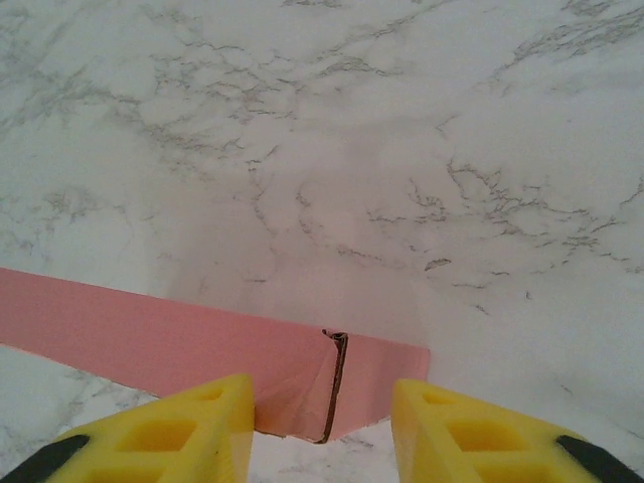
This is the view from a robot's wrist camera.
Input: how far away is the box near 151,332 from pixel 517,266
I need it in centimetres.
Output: 17.7cm
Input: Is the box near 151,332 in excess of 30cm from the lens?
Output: nope
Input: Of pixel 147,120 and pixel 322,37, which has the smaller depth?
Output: pixel 322,37
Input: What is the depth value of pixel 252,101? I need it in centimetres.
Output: 32.0cm
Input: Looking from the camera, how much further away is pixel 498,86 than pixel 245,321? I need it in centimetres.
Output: 11.2cm
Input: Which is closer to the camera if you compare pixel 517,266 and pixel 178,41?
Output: pixel 517,266
